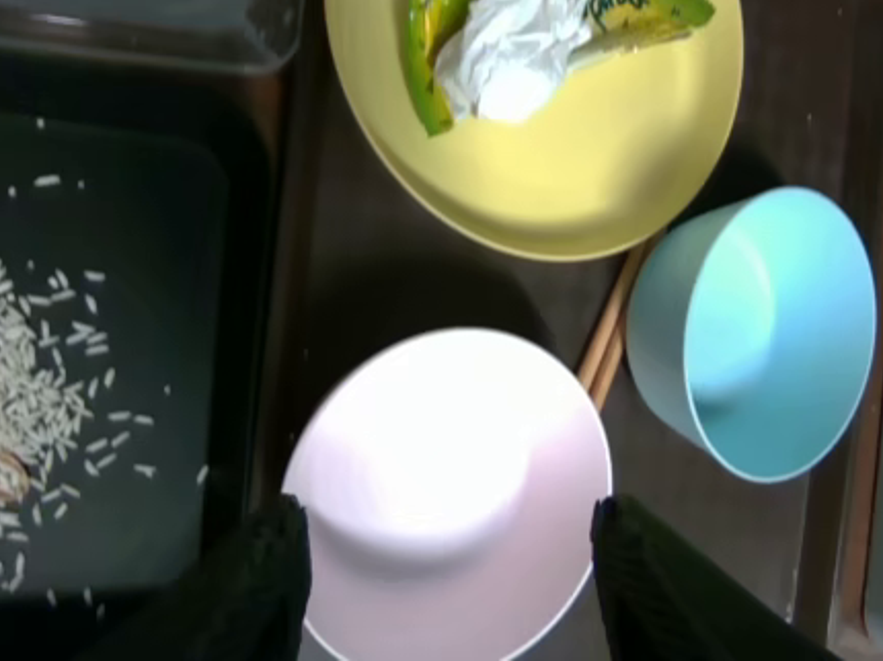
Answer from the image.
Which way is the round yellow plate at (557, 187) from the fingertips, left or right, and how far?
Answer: 0.047 m to the right.
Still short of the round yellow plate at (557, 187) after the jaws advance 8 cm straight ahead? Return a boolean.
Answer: True
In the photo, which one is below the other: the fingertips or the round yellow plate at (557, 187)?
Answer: The fingertips.
